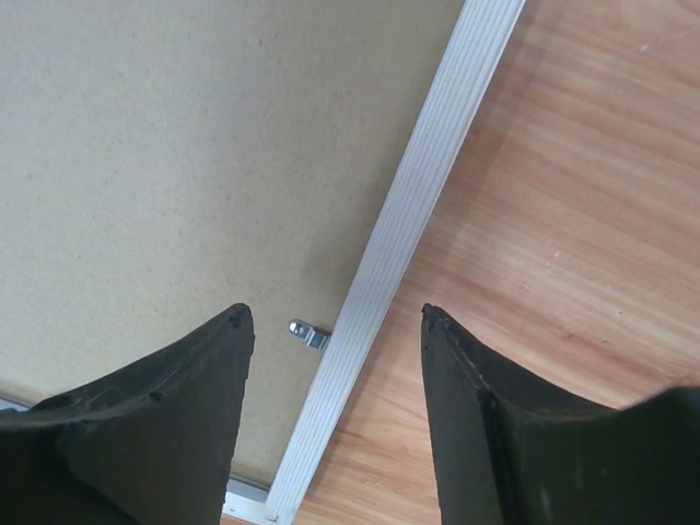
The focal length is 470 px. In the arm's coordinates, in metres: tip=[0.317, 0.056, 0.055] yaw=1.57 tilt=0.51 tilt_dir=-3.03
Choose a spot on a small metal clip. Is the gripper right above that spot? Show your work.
Small metal clip: at (304, 330)
Going straight down, the gripper lands at: (341, 272)
Gap right in the picture ~ -0.015 m
Gap up in the picture ~ -0.024 m
Picture right, in the arm's axes = (cos(yaw), sin(yaw)) = (cos(1.57), sin(1.57)) = (0.001, 1.000)
Picture up, in the arm's axes = (-sin(yaw), cos(yaw)) = (-1.000, 0.001)
Move = gap right * picture right + gap up * picture up = -0.015 * (0.001, 1.000) + (-0.024) * (-1.000, 0.001) = (0.024, -0.015) m
New position = tip + move = (0.317, 0.056) + (0.024, -0.015) = (0.341, 0.041) m
Distance to move = sqrt(0.024**2 + (-0.015)**2) = 0.028 m
Lined up (within 0.02 m)? 0.028 >= 0.02, so no
